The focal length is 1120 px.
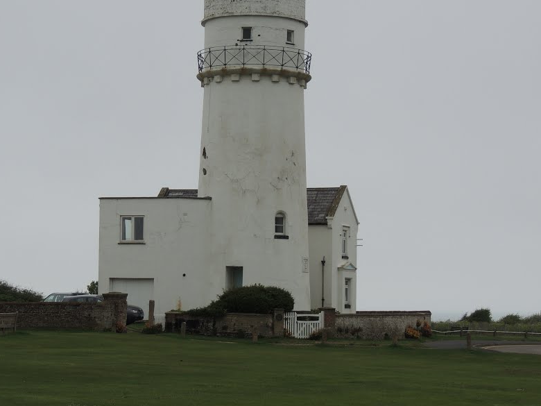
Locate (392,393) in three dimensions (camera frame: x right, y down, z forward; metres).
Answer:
(2.80, 4.37, 25.95)

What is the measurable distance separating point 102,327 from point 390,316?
46.9 feet

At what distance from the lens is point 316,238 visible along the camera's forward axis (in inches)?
2329

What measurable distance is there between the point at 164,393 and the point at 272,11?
106 feet

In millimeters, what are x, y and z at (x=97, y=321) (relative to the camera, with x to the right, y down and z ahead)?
(-6789, 4654, 43931)

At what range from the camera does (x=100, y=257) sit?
5351cm

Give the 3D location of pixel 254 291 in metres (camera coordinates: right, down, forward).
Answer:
(-0.69, 3.76, 47.58)

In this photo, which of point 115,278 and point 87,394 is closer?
point 87,394

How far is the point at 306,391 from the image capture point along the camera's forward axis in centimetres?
2564

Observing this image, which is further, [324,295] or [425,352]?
[324,295]

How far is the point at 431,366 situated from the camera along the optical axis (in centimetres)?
3527

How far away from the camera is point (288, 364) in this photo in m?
33.1

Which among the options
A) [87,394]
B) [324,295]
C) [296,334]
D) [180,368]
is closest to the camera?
[87,394]

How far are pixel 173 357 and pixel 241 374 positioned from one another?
5.15 meters

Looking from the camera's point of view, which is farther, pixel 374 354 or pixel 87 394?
pixel 374 354

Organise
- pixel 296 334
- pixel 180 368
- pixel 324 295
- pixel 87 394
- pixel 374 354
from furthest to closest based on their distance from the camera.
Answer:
pixel 324 295, pixel 296 334, pixel 374 354, pixel 180 368, pixel 87 394

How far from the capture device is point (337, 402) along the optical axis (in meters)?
23.6

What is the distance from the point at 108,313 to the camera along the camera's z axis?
44067 mm

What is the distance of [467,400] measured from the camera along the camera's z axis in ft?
82.6

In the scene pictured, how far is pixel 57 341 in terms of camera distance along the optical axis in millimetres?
37232

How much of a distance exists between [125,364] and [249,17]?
2674 cm

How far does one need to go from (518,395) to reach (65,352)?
13.5 metres

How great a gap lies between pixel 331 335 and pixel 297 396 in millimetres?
23830
